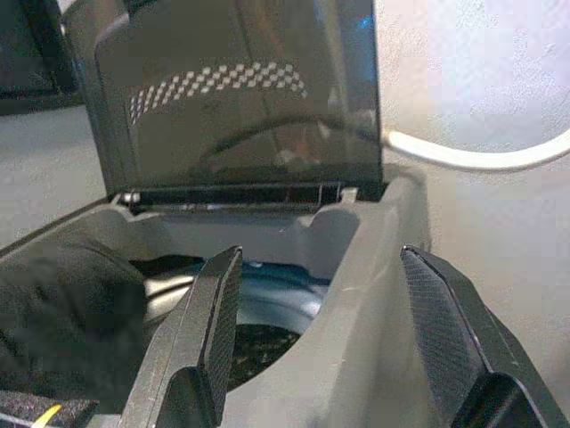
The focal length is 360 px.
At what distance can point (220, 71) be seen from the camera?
0.422 meters

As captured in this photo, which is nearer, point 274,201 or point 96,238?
point 274,201

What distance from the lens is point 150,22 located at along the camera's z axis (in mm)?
427

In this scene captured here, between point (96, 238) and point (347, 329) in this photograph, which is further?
point (96, 238)

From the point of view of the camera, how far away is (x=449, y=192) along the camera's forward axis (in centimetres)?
53.0

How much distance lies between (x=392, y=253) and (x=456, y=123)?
31.5 centimetres

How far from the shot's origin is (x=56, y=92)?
64.2 cm

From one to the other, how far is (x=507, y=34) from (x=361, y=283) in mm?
403

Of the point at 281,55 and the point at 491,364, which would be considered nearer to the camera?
the point at 491,364

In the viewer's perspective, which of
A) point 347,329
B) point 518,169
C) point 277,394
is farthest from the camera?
point 518,169

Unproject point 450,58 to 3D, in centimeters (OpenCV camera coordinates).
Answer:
(21.9, -19.9, 47.1)

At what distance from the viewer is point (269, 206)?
431 millimetres

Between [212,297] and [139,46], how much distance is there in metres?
0.462

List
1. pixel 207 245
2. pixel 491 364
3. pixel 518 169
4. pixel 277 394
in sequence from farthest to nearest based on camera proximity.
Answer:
pixel 207 245
pixel 518 169
pixel 277 394
pixel 491 364

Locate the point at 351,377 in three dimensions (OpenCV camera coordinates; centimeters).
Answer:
(3.3, 8.2, 17.5)

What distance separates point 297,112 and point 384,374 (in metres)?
0.281

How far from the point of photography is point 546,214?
48.3 cm

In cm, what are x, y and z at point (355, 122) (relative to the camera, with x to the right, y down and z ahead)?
(7.3, -8.8, 36.5)

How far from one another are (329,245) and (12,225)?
0.540 metres

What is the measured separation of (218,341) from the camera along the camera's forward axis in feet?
0.253

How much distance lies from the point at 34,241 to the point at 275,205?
0.315m

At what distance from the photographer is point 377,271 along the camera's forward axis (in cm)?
24.4

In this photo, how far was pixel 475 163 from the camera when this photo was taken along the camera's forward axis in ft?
1.104
